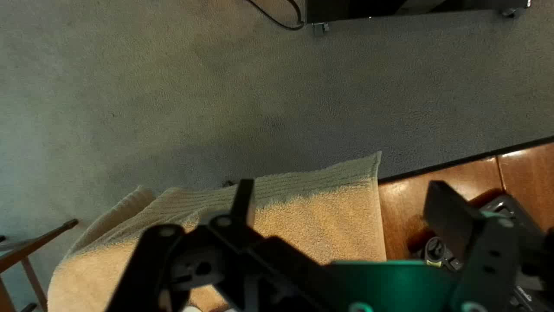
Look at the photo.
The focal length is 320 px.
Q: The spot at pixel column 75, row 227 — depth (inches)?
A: 49.5 inches
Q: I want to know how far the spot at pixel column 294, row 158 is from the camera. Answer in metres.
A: 1.257 metres
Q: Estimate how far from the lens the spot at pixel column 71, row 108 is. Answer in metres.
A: 1.210 metres
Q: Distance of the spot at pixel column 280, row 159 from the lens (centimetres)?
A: 125.5 centimetres
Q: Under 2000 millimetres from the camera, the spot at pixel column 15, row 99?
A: yes
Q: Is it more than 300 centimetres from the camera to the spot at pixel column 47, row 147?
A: no
